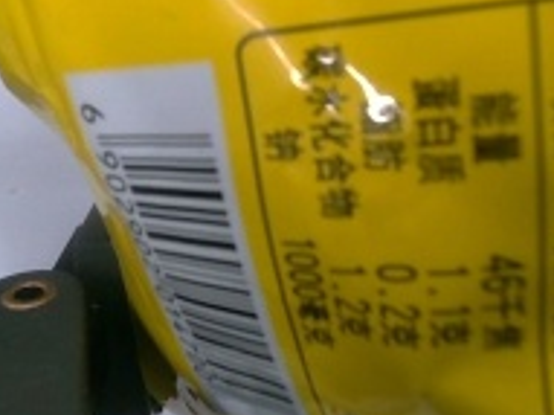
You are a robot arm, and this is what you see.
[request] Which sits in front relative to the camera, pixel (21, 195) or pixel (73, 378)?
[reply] pixel (73, 378)
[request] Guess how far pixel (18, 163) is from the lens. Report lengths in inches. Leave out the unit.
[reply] 9.3
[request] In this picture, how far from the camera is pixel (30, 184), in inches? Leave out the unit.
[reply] 9.0
